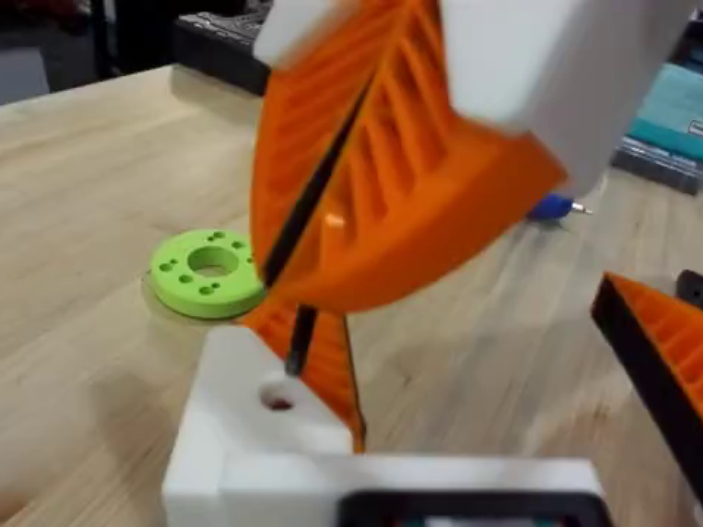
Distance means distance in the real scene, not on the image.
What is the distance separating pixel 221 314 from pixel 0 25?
137.3 centimetres

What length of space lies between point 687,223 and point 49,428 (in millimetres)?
704

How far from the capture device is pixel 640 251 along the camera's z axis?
582 millimetres

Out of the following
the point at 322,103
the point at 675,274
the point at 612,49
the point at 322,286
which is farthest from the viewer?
the point at 675,274

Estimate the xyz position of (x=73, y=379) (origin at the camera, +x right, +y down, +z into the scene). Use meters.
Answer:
(-0.169, 0.071, 0.323)

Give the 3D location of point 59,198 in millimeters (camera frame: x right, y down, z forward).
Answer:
(-255, -57, 465)

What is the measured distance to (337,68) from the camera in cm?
14.2

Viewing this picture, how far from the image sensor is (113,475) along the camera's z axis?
0.922 feet

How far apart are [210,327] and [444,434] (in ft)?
0.578

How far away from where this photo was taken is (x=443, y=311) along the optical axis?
0.438 meters

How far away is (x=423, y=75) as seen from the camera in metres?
0.118

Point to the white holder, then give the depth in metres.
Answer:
[252, 431], 0.114 metres

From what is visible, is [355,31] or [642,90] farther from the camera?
[355,31]

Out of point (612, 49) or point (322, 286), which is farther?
point (322, 286)

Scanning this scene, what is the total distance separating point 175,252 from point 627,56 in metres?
0.353

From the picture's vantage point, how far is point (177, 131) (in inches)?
23.85

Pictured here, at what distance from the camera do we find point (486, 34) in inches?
3.94

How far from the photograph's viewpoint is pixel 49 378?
0.321m
